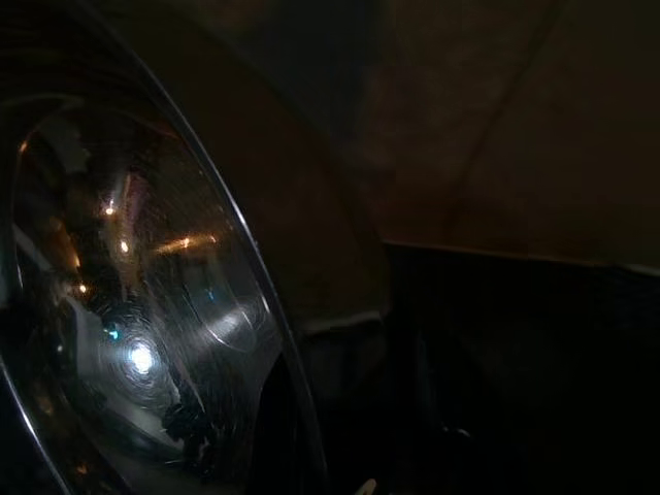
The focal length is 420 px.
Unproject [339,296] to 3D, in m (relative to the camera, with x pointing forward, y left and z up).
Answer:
(0.071, -0.002, -0.010)

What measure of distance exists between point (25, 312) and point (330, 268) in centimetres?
15.2

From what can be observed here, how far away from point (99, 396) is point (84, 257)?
0.195 feet

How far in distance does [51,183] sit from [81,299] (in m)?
0.050

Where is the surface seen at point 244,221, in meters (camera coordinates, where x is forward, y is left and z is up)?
(0.061, 0.012, 0.003)

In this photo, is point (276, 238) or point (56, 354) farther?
point (56, 354)

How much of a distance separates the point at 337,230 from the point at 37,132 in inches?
4.46

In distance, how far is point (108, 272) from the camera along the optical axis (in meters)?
0.159

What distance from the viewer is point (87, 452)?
16.8 cm

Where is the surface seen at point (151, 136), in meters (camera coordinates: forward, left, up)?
(0.119, 0.051, 0.030)

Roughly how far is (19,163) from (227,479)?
0.130 metres

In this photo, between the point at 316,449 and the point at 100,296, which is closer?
the point at 316,449

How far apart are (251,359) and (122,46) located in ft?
0.331

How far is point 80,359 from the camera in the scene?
0.171 m

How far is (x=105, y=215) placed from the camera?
148mm

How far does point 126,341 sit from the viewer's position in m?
0.166

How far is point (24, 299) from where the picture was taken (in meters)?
0.161

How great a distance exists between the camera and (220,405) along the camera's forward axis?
14.9 cm

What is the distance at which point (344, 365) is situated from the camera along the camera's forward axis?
0.229 feet

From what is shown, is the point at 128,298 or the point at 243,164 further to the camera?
the point at 128,298

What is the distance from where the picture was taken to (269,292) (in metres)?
0.062
